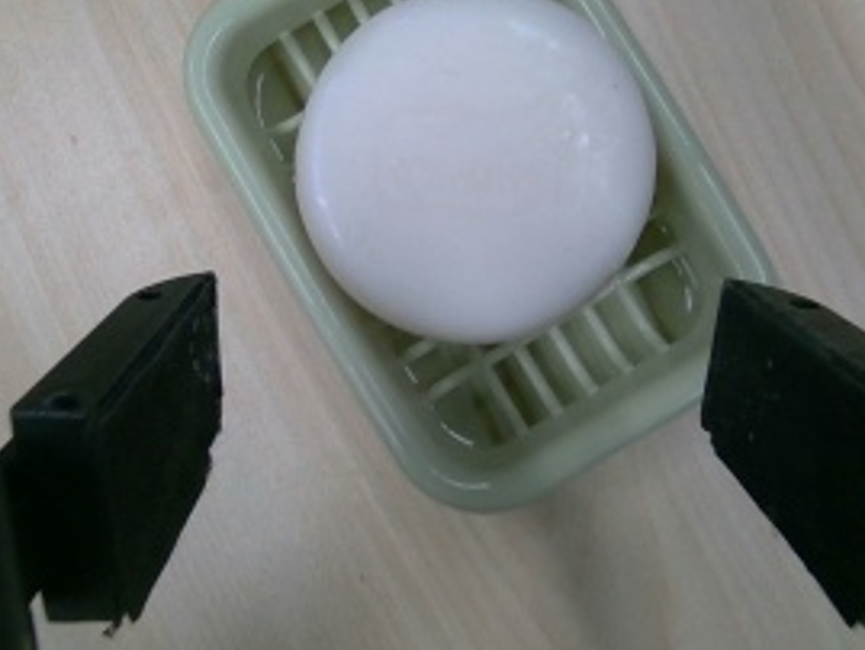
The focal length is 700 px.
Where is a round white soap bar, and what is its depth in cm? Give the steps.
Pixel: (477, 162)
Opposite edges: (297, 183), (653, 150)
Apparent size = sqrt((653 - 297)^2 + (183 - 150)^2) = 358 px
Real size: about 6.2 cm
Distance from the camera = focal length * real size / apparent size = 700 * 6.2 / 358 = 12.1 cm
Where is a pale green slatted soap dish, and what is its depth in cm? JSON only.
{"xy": [493, 461], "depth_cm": 14.6}
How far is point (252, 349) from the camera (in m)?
0.18
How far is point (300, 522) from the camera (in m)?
0.17
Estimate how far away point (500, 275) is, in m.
0.12
